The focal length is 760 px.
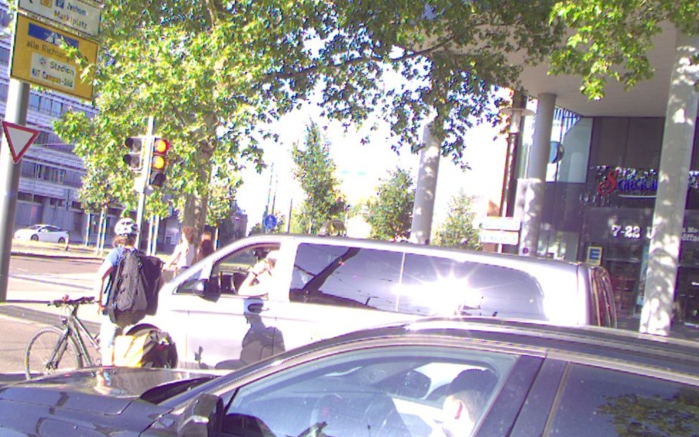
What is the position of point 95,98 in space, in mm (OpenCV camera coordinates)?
(-5273, -2405, 15445)

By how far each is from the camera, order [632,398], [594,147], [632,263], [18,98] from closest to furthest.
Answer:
1. [632,398]
2. [632,263]
3. [594,147]
4. [18,98]

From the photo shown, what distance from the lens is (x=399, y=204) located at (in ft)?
150

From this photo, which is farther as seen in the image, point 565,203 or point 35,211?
point 35,211

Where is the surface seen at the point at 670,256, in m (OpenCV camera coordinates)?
(9.42, 1.12, 24.29)

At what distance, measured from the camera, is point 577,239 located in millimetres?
41566

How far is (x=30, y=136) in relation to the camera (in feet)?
46.8

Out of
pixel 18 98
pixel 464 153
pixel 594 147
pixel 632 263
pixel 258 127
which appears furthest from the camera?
pixel 18 98

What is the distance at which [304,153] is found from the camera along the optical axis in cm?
3882

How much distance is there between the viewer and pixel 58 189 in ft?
252

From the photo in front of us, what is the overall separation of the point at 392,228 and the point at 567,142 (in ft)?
35.9

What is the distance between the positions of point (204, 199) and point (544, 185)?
22774 millimetres

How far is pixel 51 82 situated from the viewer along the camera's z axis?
14.5m

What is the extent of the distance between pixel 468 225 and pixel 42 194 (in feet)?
146

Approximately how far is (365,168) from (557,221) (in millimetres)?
13769

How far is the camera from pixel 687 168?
24.5m

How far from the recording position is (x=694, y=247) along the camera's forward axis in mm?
33769

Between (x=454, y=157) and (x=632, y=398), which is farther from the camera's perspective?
(x=454, y=157)

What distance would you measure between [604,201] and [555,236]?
3.23m

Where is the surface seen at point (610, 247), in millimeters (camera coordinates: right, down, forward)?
(11621, 1317, 36622)

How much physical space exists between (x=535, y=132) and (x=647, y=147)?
35.4ft

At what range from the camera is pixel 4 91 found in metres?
69.7

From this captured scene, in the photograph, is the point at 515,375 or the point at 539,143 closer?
the point at 515,375
